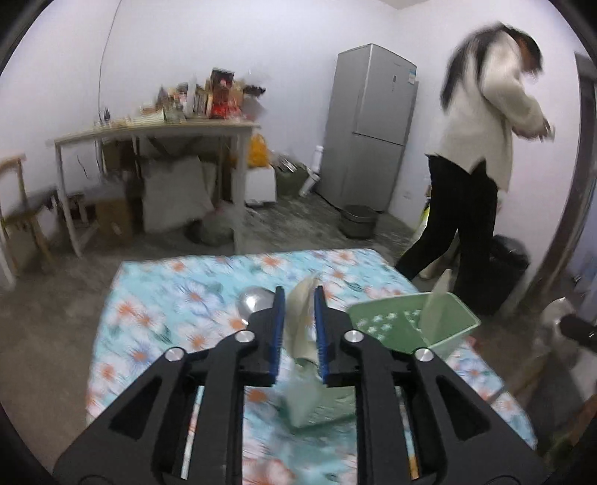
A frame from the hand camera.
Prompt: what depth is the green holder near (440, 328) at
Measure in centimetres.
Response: 20.6

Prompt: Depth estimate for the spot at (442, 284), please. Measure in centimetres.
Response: 18.0

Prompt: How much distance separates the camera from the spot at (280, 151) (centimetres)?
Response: 223.3

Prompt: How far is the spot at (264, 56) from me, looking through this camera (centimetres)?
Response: 169.1

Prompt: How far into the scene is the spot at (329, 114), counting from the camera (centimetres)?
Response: 213.2

